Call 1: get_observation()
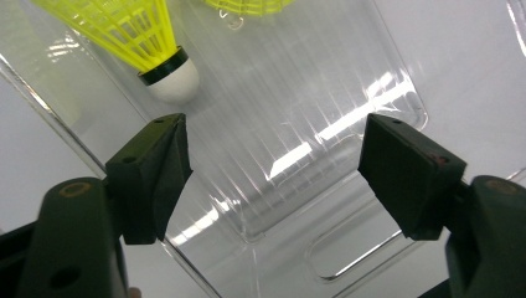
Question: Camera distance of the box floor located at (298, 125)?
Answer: 17.3 cm

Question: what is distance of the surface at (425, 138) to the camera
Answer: 8.9 cm

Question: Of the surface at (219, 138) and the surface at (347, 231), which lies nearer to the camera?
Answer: The surface at (219, 138)

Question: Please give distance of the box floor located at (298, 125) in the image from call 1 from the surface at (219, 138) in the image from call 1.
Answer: 5.1 cm

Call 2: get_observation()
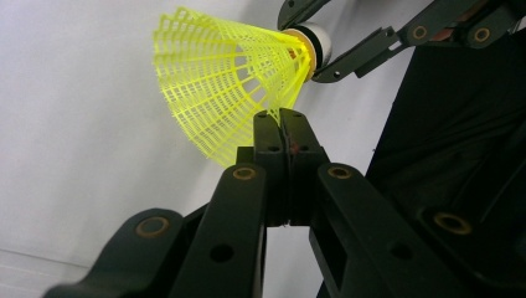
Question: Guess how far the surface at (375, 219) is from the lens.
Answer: 6.0 cm

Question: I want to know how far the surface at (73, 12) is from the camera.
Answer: 14.5 cm

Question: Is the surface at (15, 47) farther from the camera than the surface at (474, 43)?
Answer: Yes

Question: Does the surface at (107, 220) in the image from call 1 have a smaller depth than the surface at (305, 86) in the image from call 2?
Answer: Yes

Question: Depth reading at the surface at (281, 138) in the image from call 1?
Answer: 17.4 cm

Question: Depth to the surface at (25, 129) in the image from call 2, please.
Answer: 14.4 cm

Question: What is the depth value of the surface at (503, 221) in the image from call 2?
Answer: 24.5 cm

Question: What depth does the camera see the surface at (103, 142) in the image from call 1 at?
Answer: 15.9 cm

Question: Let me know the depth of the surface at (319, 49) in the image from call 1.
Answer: 16.3 cm

